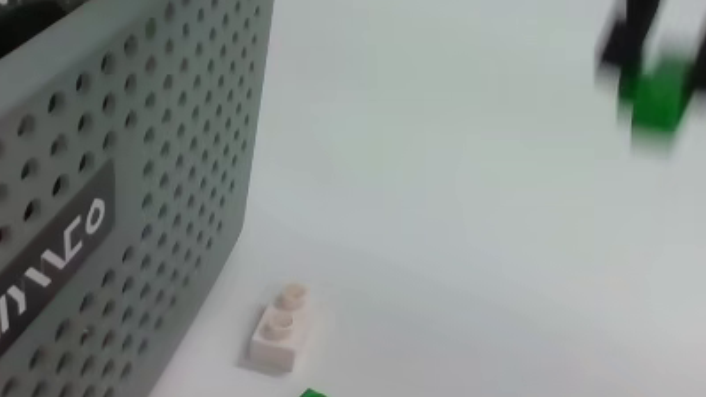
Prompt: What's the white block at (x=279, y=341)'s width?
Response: 0.6 inches

